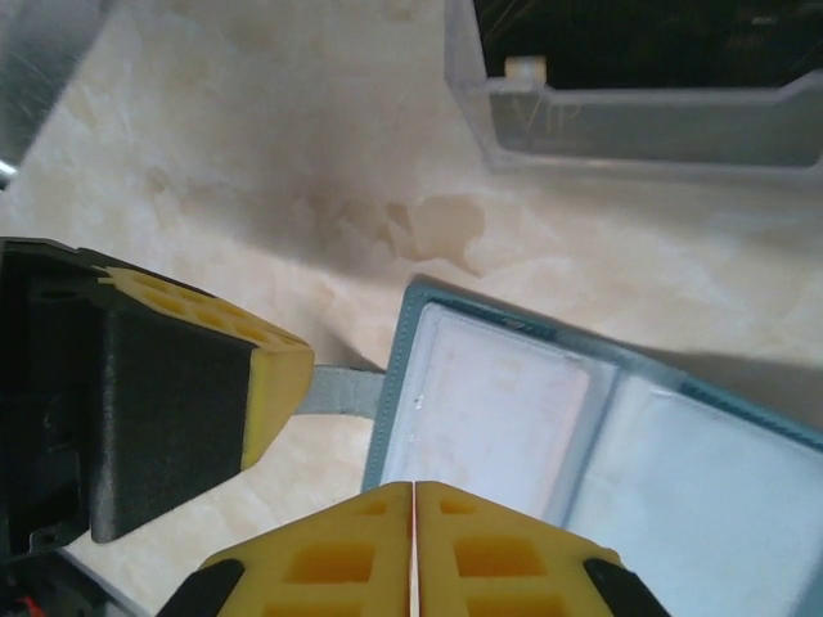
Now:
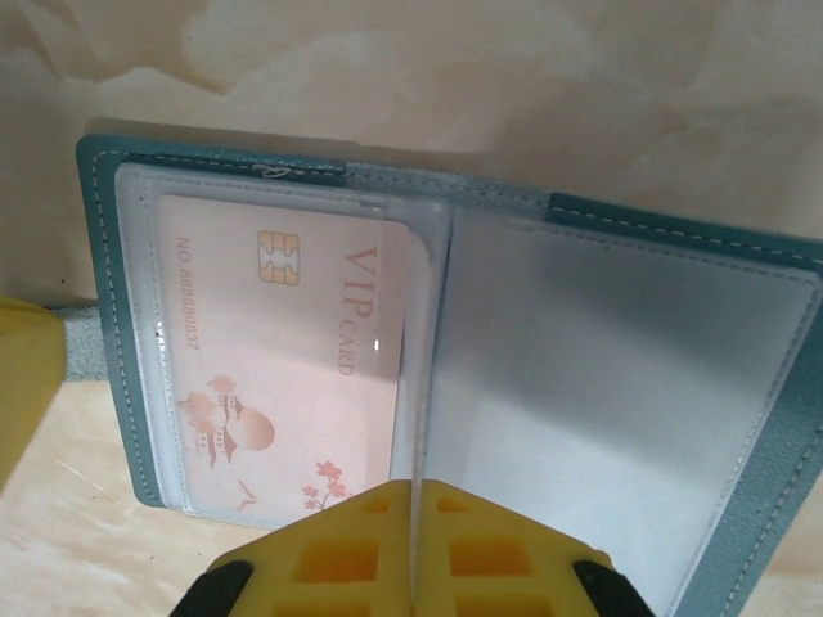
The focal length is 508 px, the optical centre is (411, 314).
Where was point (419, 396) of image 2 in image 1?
[565, 485]
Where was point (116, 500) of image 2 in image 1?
hidden
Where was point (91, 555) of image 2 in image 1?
hidden
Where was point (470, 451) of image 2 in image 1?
[595, 536]
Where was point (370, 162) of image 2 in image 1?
[559, 329]
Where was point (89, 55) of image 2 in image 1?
[414, 249]
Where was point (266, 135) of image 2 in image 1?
[499, 303]
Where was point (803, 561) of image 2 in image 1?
out of view
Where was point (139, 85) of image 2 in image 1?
[435, 267]
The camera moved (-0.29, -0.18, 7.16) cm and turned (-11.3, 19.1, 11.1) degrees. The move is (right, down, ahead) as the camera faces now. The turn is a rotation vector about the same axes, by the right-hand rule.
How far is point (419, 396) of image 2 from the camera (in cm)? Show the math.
In image 1: (565, 485)
Lens distortion: small
With the camera's turn undone = (565, 485) rotated by (11.3, -19.1, -11.1) degrees = (407, 359)
Shift in y = 359 - 396 = -37 px
Pixels from centre = 359 - 314 = 45 px
Depth = (focal length * move down - pixels from centre * move ahead) / shift = (508 * (-0.18) - 45 * 7.16) / (-37) = (-91.44 - 322.2) / (-37) = -413.64 / (-37) = 11.2 cm
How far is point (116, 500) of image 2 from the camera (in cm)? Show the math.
In image 1: hidden, so can't triangulate
Depth by eye ≈ 15.3 cm
